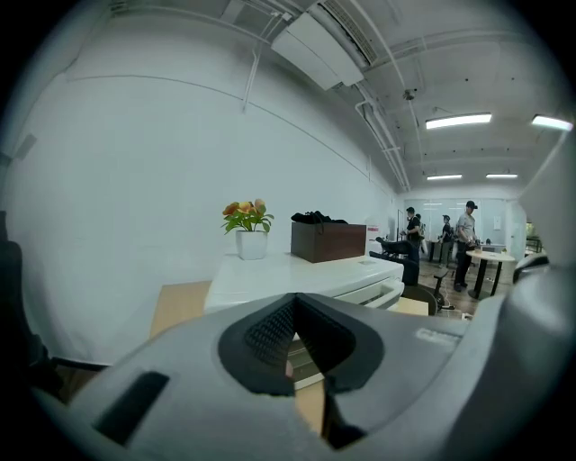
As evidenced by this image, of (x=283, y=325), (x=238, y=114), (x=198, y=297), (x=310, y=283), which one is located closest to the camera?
(x=283, y=325)

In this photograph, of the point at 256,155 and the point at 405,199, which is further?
the point at 405,199

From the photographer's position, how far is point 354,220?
6.715ft

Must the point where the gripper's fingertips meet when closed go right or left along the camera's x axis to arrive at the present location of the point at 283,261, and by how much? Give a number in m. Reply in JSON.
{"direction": "left", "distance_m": 0.029}

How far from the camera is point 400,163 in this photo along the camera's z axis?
2.606m

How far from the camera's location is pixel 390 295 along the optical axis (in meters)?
0.191

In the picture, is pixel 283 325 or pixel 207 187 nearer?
pixel 283 325

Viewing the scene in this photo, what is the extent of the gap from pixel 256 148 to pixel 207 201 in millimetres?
561

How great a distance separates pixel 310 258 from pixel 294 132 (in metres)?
1.373

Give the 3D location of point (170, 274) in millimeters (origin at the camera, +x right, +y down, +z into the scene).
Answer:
(-726, 273, 630)

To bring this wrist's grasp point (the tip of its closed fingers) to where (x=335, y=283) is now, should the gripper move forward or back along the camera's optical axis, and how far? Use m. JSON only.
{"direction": "forward", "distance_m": 0.096}

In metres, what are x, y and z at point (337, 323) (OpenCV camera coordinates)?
(0.024, 0.050, 0.060)

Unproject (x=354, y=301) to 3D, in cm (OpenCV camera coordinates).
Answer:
(10.8, 12.6, 20.8)

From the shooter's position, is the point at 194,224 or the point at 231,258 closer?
the point at 231,258

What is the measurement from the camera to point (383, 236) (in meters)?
3.252

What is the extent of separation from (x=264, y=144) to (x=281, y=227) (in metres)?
0.716

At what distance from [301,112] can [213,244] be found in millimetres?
1607

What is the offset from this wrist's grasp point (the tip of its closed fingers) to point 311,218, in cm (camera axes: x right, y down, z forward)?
(3.8, -7.7, 20.2)

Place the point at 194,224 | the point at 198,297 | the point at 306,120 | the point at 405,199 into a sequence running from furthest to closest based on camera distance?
1. the point at 405,199
2. the point at 306,120
3. the point at 194,224
4. the point at 198,297

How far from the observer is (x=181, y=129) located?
0.607 meters

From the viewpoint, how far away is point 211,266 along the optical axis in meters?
0.795

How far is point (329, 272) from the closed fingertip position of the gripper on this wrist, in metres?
0.163

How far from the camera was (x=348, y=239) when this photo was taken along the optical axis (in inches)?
14.01

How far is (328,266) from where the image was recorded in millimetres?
286

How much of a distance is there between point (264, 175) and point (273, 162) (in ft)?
0.504

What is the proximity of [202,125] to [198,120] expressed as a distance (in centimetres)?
5.1

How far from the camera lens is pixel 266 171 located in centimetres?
104.2
